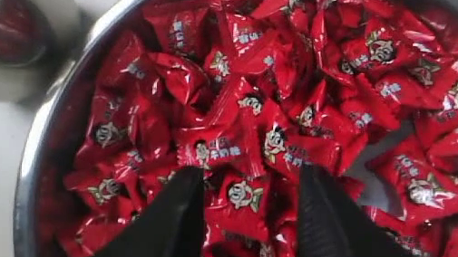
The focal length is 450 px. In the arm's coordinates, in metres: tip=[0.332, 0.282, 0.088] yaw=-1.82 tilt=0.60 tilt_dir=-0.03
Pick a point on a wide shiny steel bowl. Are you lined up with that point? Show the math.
Wide shiny steel bowl: pixel (43, 205)
Going straight down, the gripper lands at: (276, 190)
Gap right in the image ≈ -0.102 m
Gap up in the image ≈ -0.007 m
Image right, in the arm's axes = (cos(yaw), sin(yaw)) = (cos(-1.82), sin(-1.82)) = (-0.247, -0.969)
Image up, in the arm's axes = (-sin(yaw), cos(yaw)) = (0.969, -0.247)
Move = gap right · image right + gap up · image up = -0.102 · (-0.247, -0.969) + (-0.007) · (0.969, -0.247) = (0.018, 0.101) m
New position = tip + move = (0.332, 0.282) + (0.018, 0.101) = (0.350, 0.383) m
Length of the move = √(0.018² + 0.101²) = 0.103 m
Lined up (within 0.02 m)? 0.103 ≥ 0.02, so no
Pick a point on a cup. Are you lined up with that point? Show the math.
Cup: pixel (23, 15)
Going straight down, the gripper lands at: (276, 190)
Gap right in the image ≈ -0.106 m
Gap up in the image ≈ 0.072 m
Image right, in the arm's axes = (cos(yaw), sin(yaw)) = (cos(-1.82), sin(-1.82)) = (-0.247, -0.969)
Image up, in the arm's axes = (-sin(yaw), cos(yaw)) = (0.969, -0.247)
Move = gap right · image right + gap up · image up = -0.106 · (-0.247, -0.969) + 0.072 · (0.969, -0.247) = (0.096, 0.085) m
New position = tip + move = (0.332, 0.282) + (0.096, 0.085) = (0.428, 0.367) m
Length of the move = √(0.096² + 0.085²) = 0.128 m
Lined up (within 0.02 m)? 0.128 ≥ 0.02, so no
